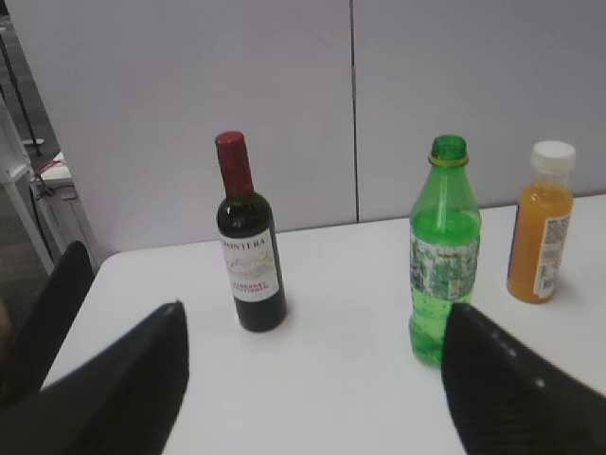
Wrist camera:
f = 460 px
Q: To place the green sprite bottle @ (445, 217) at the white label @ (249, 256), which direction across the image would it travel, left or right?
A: left
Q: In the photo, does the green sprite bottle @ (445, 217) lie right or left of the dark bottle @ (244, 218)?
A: right
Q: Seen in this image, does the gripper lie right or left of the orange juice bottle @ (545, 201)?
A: left
